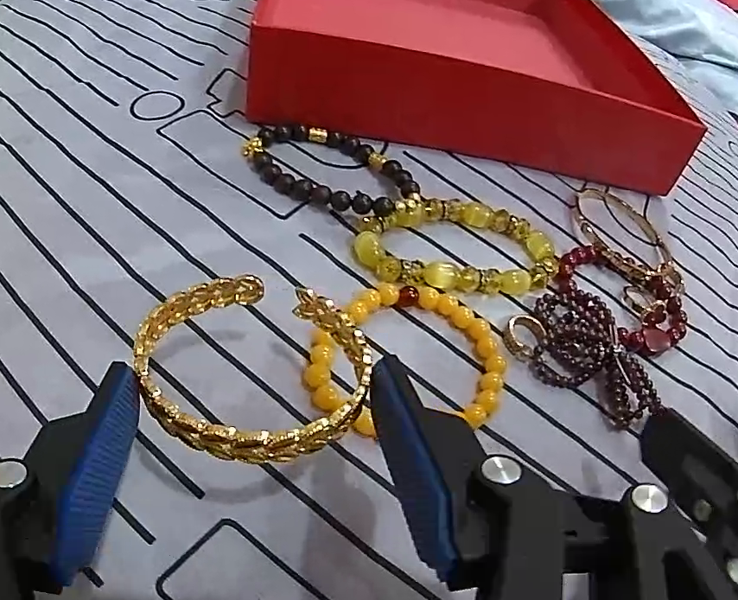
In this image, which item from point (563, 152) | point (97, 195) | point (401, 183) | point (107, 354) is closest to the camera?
point (107, 354)

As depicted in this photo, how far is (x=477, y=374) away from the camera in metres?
0.180

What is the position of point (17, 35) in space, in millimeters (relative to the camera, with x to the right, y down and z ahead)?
(-206, -157, 238)

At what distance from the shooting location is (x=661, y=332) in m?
0.207

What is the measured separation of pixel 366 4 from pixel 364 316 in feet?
0.882

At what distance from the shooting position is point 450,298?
191 millimetres

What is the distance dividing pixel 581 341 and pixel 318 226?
111 millimetres

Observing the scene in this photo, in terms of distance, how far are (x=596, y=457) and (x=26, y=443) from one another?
0.596 feet

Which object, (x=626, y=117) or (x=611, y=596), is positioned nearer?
(x=611, y=596)

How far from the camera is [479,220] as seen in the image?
0.222 metres

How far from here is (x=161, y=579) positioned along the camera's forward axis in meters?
0.116

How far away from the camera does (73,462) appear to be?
3.04 inches

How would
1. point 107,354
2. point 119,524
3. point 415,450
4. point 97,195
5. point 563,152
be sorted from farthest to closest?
point 563,152, point 97,195, point 107,354, point 119,524, point 415,450

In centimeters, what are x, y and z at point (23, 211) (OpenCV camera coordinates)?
(-13.0, -3.1, 16.9)

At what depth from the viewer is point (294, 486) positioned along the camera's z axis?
0.141 meters

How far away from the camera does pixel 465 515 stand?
0.261ft

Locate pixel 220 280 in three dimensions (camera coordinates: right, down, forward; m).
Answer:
(-0.044, -0.006, 0.153)

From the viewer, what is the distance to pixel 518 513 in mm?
76

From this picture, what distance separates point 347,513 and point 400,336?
0.211ft

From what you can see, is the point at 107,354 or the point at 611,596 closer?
the point at 611,596

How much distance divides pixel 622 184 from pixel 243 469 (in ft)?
0.790

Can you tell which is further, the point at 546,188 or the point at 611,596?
the point at 546,188

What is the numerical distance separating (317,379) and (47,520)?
101 mm
